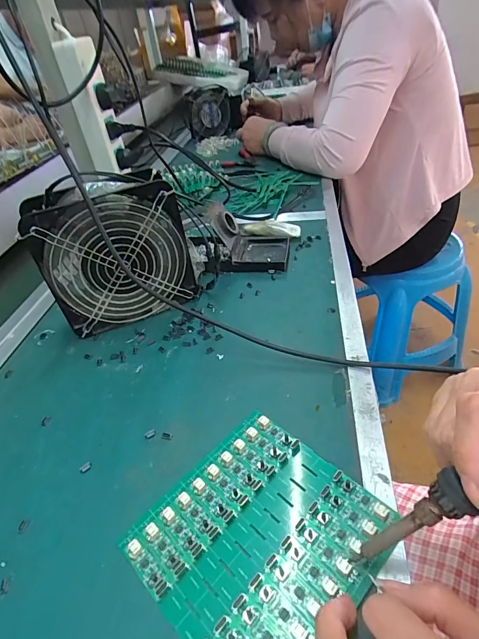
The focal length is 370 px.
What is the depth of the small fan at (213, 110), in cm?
101.0
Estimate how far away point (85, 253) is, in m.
0.378
